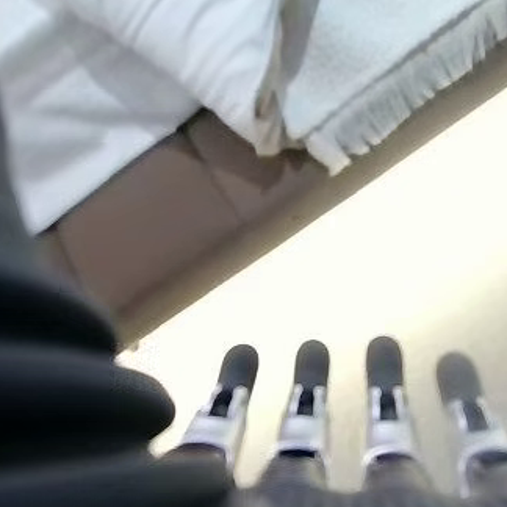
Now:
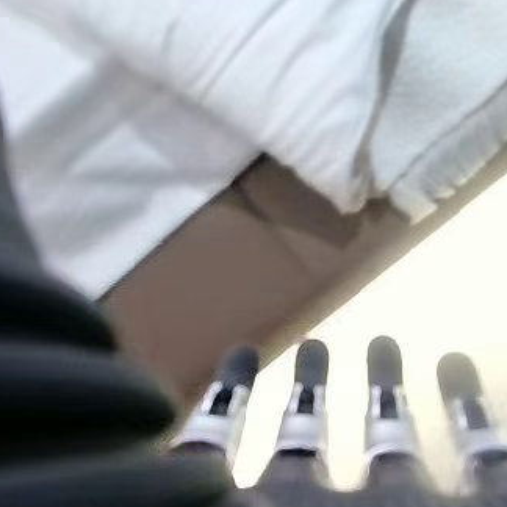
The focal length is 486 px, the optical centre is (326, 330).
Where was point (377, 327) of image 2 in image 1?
[311, 276]
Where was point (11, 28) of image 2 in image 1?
out of view
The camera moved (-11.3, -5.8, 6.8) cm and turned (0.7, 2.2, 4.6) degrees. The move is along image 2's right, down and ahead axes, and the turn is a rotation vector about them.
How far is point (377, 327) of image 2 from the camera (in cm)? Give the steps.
Same point in image 1: (311, 276)
Lens distortion: small
Without the rotation = (311, 276) rotated by (-0.7, -2.2, -4.6) degrees = (288, 284)
Shift in x = 288 - 377 = -89 px
Pixels from centre = 288 - 326 = -38 px
Depth = (focal length · move right - pixels from centre · move ahead) / shift = (486 · (-11.3) - (-38) · 6.8) / (-89) = (-5491.8 - (-258.4)) / (-89) = -5233.4 / (-89) = 58.8 cm
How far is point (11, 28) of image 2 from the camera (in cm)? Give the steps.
Same point in image 1: out of view, so can't triangulate
Estimated depth ≈ 37.0 cm
